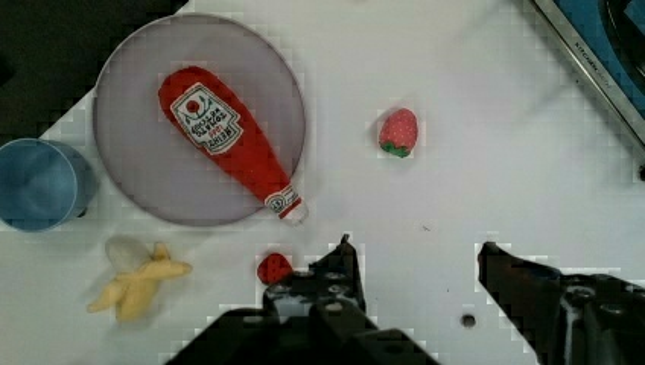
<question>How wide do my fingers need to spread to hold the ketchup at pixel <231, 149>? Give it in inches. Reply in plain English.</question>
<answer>The real width of the ketchup at pixel <231, 149> is roughly 2.4 inches.</answer>
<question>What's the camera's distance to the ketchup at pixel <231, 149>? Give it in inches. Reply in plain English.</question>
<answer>From the lens, the ketchup at pixel <231, 149> is about 19.3 inches away.</answer>
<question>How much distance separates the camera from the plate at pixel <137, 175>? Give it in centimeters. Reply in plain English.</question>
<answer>Looking through the camera, the plate at pixel <137, 175> is about 53.3 centimeters away.</answer>
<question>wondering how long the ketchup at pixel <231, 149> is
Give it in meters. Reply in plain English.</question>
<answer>Along its longest axis, the ketchup at pixel <231, 149> measures 0.191 meters.</answer>
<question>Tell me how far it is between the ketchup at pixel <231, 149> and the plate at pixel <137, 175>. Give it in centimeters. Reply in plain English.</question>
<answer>The segment joining the ketchup at pixel <231, 149> and the plate at pixel <137, 175> has a length of 12.6 centimeters.</answer>
